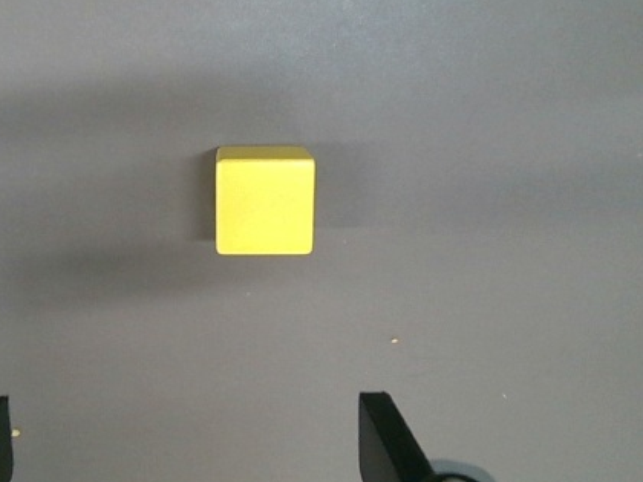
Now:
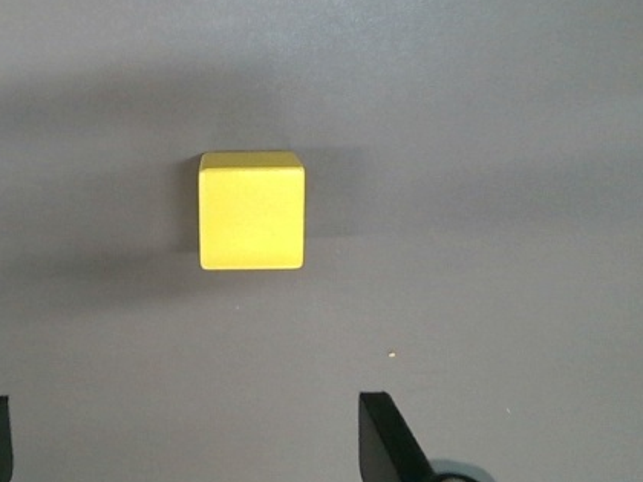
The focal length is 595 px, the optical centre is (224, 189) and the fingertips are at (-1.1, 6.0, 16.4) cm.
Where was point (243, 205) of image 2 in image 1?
[256, 195]
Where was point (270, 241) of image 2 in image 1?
[281, 228]
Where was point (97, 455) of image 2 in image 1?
[107, 442]
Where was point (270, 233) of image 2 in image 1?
[281, 221]
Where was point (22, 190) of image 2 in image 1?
[47, 180]
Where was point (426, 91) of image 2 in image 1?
[428, 90]
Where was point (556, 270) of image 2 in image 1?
[553, 263]
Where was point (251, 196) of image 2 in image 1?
[265, 186]
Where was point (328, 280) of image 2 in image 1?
[335, 268]
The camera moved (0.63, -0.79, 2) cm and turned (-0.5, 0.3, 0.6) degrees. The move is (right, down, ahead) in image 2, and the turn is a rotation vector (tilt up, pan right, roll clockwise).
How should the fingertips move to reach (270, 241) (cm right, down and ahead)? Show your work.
In image 1: (281, 228)
Lens distortion: small
Corrected for the turn = (281, 228) rotated by (0.5, -0.3, -0.6) degrees = (278, 222)
Shift in y = 222 - 241 = -19 px
Pixels from centre = 222 - 189 = 33 px
Depth = (focal length * move down - pixels from centre * move ahead) / shift = (595 * (-0.79) - 33 * 2) / (-19) = (-470.05 - 66) / (-19) = -536.05 / (-19) = 28.2 cm
Right of the camera = (x - centre x) * depth / focal length = (270 - 224) * 28.2 / 595 = 2.2 cm
Down from the camera = (y - centre y) * depth / focal length = (241 - 189) * 28.2 / 595 = 2.5 cm
From the fingertips = (right, down, depth) - fingertips = (2.2, 2.5, 28.2) - (-1.1, 6.0, 16.4) = (3.3, -3.5, 11.8) cm
Between the fingers? no
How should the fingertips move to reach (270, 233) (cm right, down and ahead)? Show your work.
In image 1: (281, 221)
Lens distortion: small
Corrected for the turn = (281, 221) rotated by (0.5, -0.3, -0.6) degrees = (278, 215)
Shift in y = 215 - 233 = -18 px
Pixels from centre = 215 - 189 = 26 px
Depth = (focal length * move down - pixels from centre * move ahead) / shift = (595 * (-0.79) - 26 * 2) / (-18) = (-470.05 - 52) / (-18) = -522.05 / (-18) = 29.0 cm
Right of the camera = (x - centre x) * depth / focal length = (270 - 224) * 29.0 / 595 = 2.2 cm
Down from the camera = (y - centre y) * depth / focal length = (233 - 189) * 29.0 / 595 = 2.1 cm
From the fingertips = (right, down, depth) - fingertips = (2.2, 2.1, 29.0) - (-1.1, 6.0, 16.4) = (3.3, -3.9, 12.6) cm
Between the fingers? no
